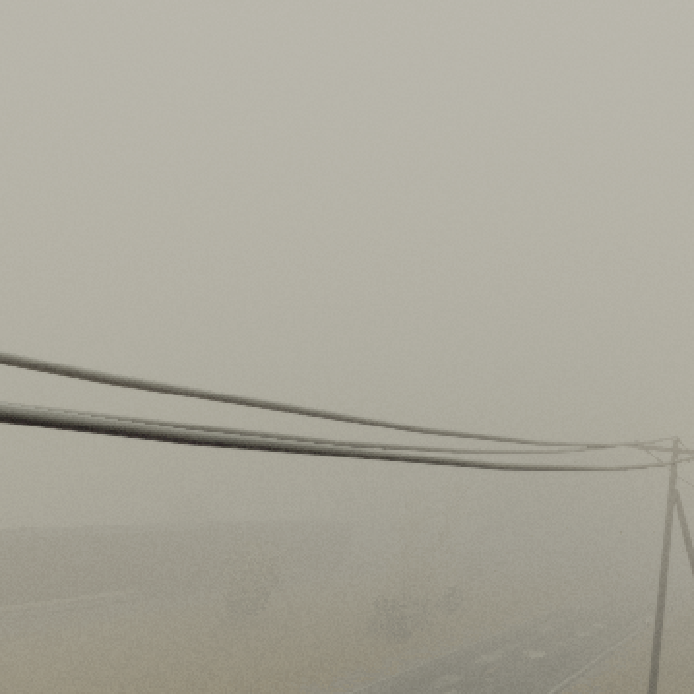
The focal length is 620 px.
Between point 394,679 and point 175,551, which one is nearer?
point 394,679

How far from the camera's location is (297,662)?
32273 millimetres

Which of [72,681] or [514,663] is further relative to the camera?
[514,663]

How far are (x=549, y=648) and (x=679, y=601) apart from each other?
27174 mm

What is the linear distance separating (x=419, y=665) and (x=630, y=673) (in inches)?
467

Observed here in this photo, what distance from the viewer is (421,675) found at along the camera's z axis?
99.5ft

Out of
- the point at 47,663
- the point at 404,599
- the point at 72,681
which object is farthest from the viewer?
the point at 404,599

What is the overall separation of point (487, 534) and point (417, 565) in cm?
3050

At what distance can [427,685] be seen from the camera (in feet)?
94.4

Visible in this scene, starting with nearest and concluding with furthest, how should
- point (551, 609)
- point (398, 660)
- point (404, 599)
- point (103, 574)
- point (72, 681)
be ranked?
point (72, 681) → point (398, 660) → point (404, 599) → point (103, 574) → point (551, 609)

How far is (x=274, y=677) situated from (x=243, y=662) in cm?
364

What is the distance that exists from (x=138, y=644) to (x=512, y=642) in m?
22.1

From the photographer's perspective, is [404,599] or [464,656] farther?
[404,599]
